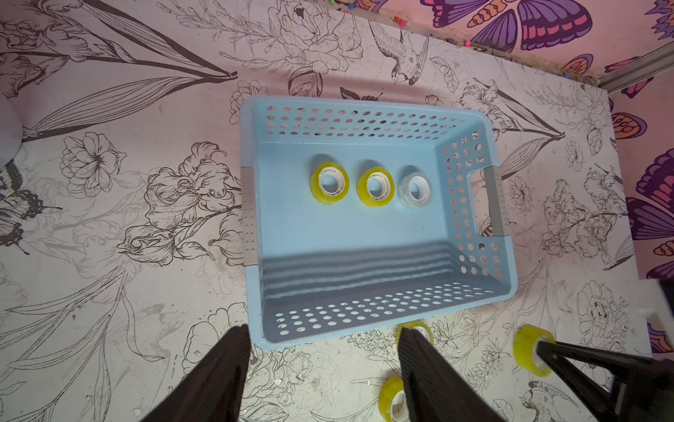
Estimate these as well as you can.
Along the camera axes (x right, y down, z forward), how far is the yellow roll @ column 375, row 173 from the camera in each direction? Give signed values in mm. (66, -41, 312)
